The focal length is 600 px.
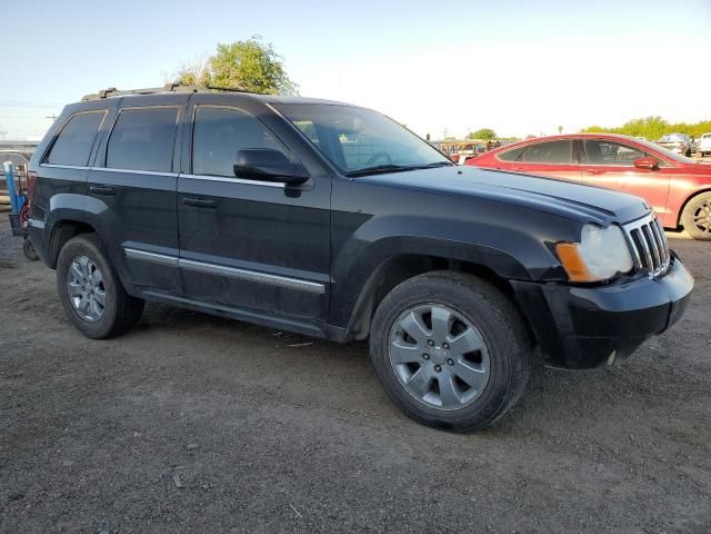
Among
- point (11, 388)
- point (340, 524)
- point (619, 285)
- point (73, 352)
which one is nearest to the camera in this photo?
point (340, 524)

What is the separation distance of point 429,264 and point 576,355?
93cm

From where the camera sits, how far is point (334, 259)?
3.38m

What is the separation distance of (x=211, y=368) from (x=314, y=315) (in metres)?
1.00

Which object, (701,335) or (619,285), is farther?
(701,335)

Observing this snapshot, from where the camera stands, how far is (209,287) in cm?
395

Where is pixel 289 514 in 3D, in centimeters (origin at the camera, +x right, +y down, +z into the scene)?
(-27, 101, 247)

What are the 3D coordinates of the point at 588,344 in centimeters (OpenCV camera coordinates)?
(109, 36, 283)

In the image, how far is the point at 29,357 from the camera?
4.32 metres

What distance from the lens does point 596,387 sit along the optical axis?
372cm

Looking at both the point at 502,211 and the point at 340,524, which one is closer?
the point at 340,524

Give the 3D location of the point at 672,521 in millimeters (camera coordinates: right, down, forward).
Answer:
(1271, 1017, 2416)

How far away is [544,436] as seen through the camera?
10.2ft

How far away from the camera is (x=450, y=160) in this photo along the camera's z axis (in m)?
4.57

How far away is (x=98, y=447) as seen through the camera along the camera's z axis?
302cm

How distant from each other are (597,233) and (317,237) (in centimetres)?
148

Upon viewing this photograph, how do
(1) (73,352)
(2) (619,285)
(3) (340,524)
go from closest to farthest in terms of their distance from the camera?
(3) (340,524), (2) (619,285), (1) (73,352)

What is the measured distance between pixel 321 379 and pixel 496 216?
64.2 inches

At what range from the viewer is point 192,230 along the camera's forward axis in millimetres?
3947

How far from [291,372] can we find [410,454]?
50.4 inches

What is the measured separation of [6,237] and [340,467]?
8952mm

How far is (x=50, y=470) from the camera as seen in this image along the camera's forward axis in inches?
111
